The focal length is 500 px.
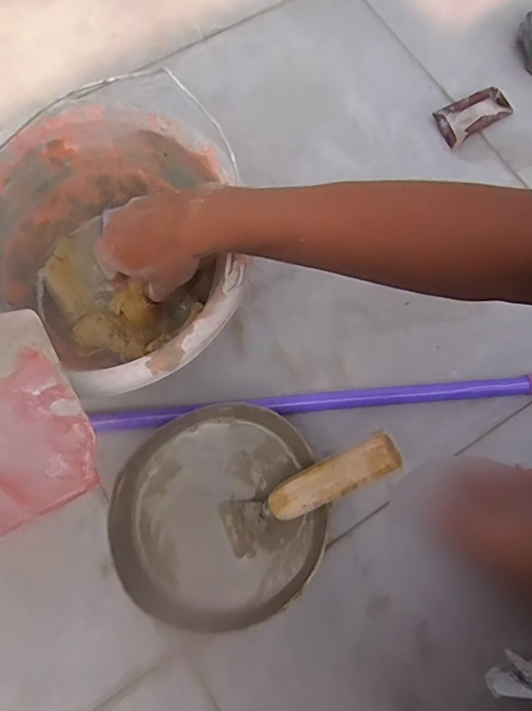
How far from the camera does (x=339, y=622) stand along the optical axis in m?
0.493

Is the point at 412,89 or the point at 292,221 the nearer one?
the point at 292,221

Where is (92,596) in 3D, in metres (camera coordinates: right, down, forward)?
(-0.163, 0.225, 0.479)

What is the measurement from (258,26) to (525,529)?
2.195 feet

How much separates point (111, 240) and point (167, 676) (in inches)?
15.33

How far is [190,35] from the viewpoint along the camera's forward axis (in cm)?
64.0

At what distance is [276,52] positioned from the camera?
636 millimetres

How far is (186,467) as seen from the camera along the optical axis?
19.15 inches

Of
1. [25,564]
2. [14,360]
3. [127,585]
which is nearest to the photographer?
[14,360]

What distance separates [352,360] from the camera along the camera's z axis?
0.561 meters

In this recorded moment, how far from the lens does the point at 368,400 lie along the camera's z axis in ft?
1.707

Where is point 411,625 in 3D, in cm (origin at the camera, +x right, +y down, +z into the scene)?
(13.7, 25.5, 49.7)

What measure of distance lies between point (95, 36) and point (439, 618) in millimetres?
780

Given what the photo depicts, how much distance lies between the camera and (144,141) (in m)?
0.445

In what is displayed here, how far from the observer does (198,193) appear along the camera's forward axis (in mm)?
345

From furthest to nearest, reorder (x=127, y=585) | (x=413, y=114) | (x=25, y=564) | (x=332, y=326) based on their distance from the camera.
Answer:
(x=413, y=114)
(x=332, y=326)
(x=25, y=564)
(x=127, y=585)

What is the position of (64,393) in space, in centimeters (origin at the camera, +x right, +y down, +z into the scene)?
(-12.9, 2.4, 32.0)

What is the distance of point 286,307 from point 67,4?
50.1 centimetres

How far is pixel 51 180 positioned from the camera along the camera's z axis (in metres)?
0.466

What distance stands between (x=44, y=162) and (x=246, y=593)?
43.0 cm

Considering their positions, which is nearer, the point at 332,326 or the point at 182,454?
the point at 182,454

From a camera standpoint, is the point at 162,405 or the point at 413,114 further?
the point at 413,114

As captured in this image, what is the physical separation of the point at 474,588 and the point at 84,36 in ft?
2.566
